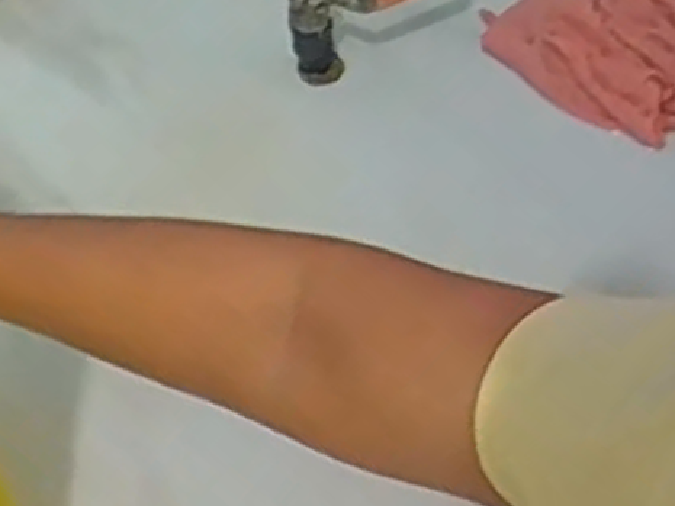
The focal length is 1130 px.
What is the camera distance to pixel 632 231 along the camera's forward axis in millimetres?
698

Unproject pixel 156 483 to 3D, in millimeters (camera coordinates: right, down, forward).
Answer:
(-95, 120, 601)

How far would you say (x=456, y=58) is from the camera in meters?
0.759

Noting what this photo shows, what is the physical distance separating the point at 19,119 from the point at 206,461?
276mm

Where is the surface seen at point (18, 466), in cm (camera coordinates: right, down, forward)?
(-16.8, 11.2, 60.4)

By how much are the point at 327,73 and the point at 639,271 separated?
244 millimetres

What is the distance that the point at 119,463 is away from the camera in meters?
0.606

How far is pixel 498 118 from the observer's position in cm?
73.7

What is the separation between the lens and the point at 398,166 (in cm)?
73.9

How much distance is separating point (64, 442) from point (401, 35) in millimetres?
358

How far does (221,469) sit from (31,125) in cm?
27.5

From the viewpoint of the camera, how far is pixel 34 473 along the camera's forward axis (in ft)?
1.980

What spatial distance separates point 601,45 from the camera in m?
0.738

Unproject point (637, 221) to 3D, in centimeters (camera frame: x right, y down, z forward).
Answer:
(18.5, -2.0, 69.9)

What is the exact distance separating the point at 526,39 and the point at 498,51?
20 millimetres

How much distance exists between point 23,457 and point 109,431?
1.81 inches

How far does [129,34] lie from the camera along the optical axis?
0.774 metres

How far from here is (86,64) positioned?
2.491 ft
